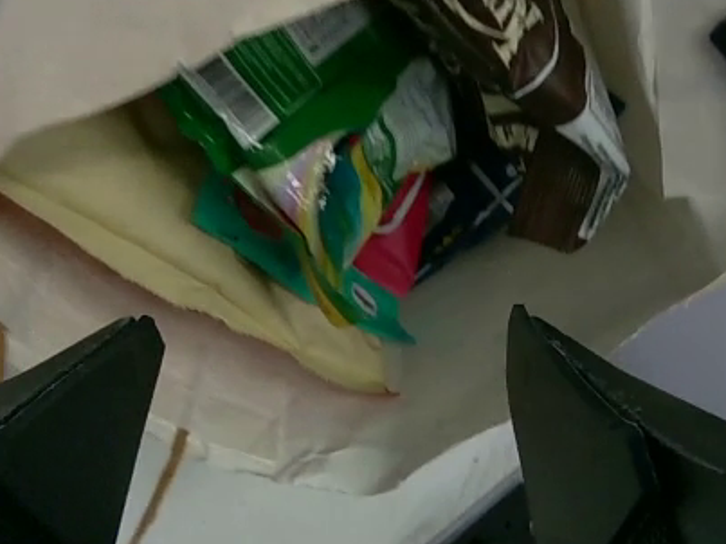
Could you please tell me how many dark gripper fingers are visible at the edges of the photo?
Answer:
There are two dark gripper fingers visible.
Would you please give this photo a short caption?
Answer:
Colourful packets in a paper bag
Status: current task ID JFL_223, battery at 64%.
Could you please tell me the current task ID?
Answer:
The task ID is JFL_223.
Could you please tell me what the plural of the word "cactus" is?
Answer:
The plural of "cactus" is "cacti" or "cactuses".
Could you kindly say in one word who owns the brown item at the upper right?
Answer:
Unknown
Which is closer: the surface at (681, 453), the surface at (584, 444)?
Answer:
The surface at (681, 453).
